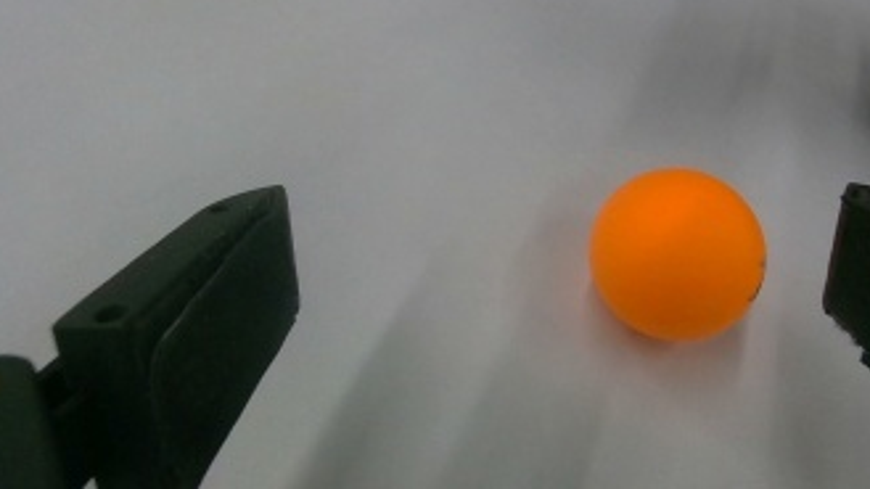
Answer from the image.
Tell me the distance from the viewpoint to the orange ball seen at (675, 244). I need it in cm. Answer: 12.3 centimetres
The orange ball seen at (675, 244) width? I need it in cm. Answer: 3.9 centimetres
